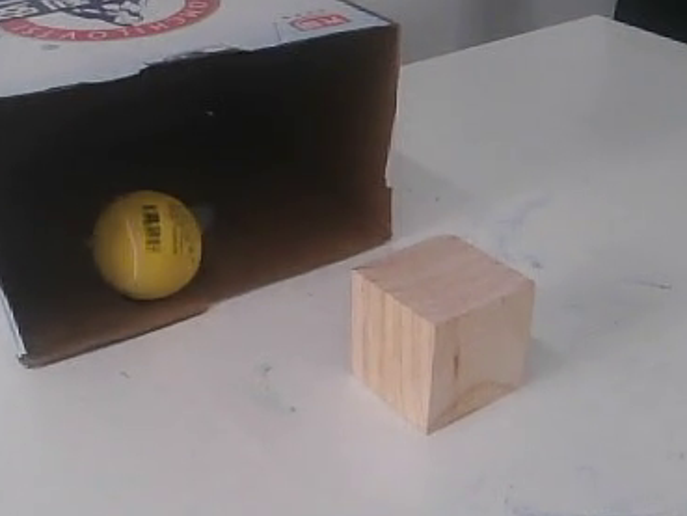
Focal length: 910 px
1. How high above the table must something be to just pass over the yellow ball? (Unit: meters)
0.060 m
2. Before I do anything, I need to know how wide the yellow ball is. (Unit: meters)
0.060 m
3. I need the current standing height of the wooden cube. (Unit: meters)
0.062 m
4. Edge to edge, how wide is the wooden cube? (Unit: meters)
0.082 m
